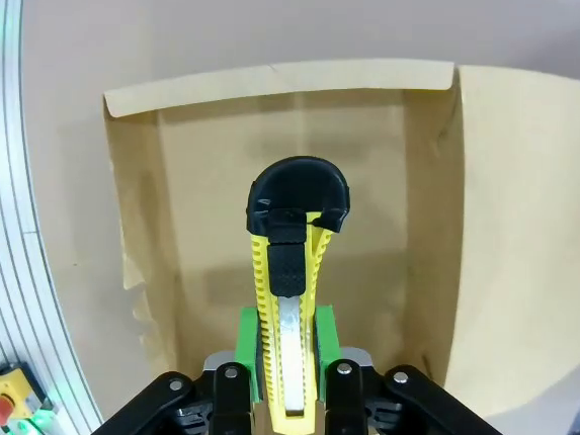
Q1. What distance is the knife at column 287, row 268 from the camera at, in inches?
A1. 4.8

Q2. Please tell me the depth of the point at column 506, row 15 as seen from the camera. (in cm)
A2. 23.4

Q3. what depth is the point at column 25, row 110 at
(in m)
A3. 0.235

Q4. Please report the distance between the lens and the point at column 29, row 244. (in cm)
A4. 39.3

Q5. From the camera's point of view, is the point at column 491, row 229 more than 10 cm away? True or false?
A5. True.

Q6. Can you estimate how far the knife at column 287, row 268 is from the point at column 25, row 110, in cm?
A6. 26.4

